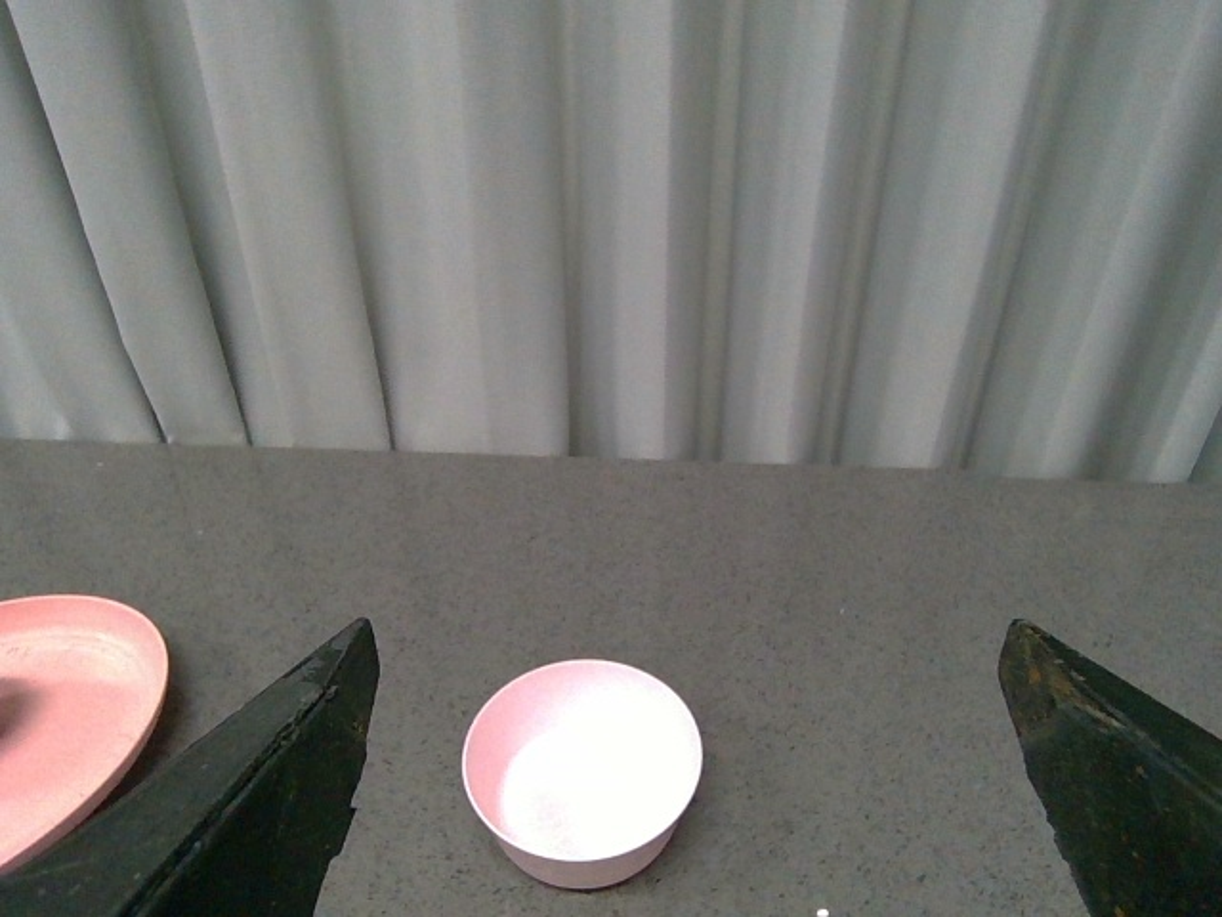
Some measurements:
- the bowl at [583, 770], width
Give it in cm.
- 12.4 centimetres.
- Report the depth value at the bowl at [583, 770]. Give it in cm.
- 42.5 centimetres.
